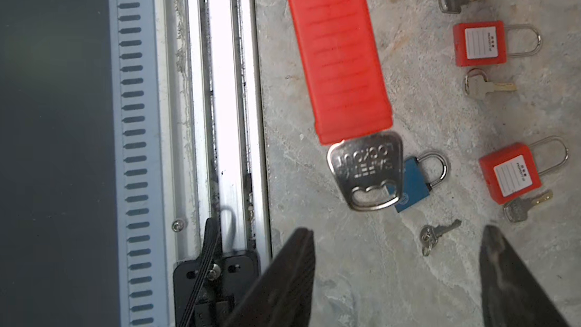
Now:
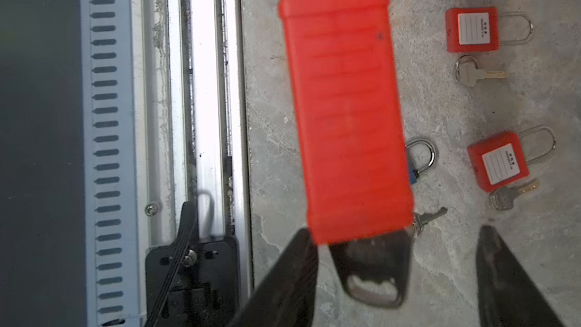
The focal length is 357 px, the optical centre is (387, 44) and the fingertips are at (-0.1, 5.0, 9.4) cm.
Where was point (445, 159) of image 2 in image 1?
[458, 171]
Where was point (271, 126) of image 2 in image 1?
[287, 143]
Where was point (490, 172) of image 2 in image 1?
[502, 184]
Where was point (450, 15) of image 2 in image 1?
[457, 30]
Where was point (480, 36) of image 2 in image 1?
[487, 49]
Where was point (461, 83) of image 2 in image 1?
[471, 96]
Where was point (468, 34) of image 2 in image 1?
[476, 48]
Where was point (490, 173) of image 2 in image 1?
[502, 185]
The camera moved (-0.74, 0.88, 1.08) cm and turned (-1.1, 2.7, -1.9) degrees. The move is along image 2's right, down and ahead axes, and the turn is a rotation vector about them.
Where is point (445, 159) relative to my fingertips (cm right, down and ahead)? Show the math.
Same point in image 1: (458, 171)
Lens distortion: small
Corrected for the turn = (458, 171) rotated by (1.1, -2.7, 1.9) degrees = (436, 164)
Parallax in x = 436 - 445 = -9 px, too small to triangulate
Estimated depth ≈ 34.7 cm
Right of the camera ≈ 5.7 cm
Down from the camera ≈ 10.4 cm
Offset = (right, down, depth) - fingertips = (5.7, 10.4, 34.7) - (-0.1, 5.0, 9.4) = (5.8, 5.4, 25.3) cm
Between the fingers? no
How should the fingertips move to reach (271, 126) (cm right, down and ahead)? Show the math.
Same point in image 1: (287, 143)
Lens distortion: small
Corrected for the turn = (287, 143) rotated by (1.1, -2.7, 1.9) degrees = (266, 133)
Parallax in y = 133 - 126 = 7 px, too small to triangulate
Estimated depth ≈ 32.9 cm
Right of the camera ≈ -10.7 cm
Down from the camera ≈ 7.0 cm
Offset = (right, down, depth) - fingertips = (-10.7, 7.0, 32.9) - (-0.1, 5.0, 9.4) = (-10.6, 2.0, 23.5) cm
Between the fingers? no
